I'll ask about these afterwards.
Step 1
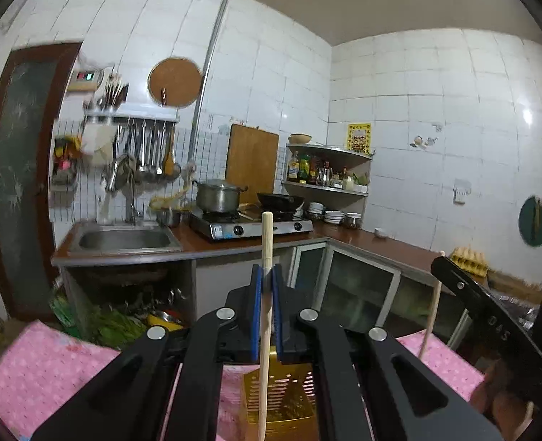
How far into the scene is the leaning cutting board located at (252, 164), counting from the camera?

approximately 1.608m

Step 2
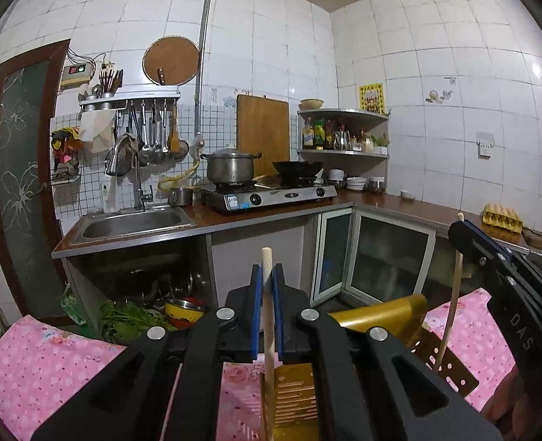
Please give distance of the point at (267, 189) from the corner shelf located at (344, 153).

approximately 0.757m

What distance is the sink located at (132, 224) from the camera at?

approximately 0.830m

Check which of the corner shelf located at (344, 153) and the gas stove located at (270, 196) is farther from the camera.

the corner shelf

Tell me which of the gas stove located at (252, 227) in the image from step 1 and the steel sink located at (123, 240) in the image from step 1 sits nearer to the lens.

the steel sink

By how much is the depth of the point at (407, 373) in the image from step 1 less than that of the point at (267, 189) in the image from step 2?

1.027m

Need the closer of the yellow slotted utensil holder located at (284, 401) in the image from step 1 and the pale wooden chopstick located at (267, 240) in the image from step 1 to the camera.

the pale wooden chopstick

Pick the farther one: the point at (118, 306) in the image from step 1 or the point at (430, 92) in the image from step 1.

the point at (430, 92) in the image from step 1

